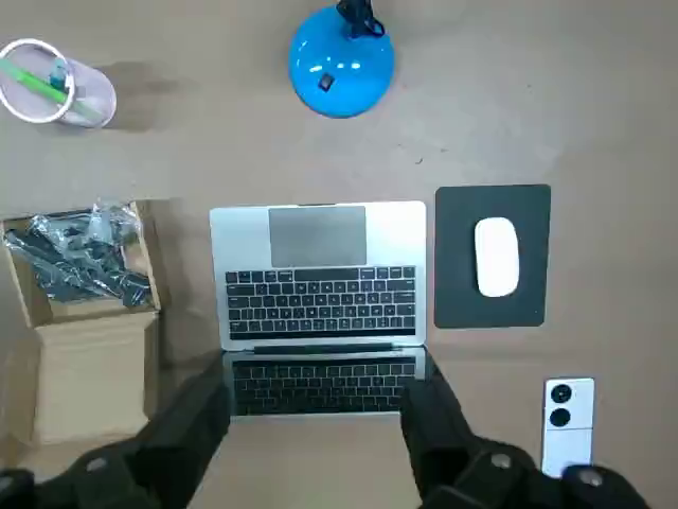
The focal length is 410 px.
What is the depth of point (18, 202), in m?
0.59
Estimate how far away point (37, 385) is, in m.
0.56
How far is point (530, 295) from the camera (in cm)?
60.2
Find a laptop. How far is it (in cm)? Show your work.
Position in the image: (321, 283)
Opposite edges: (218, 313), (426, 306)
Size in the image = sqrt((426 - 218)^2 + (313 - 306)^2) = 208 px
Physical size: about 30.8 cm
Distance from the camera = focal length * physical size / size in the image = 410 * 30.8 / 208 = 60.7 cm
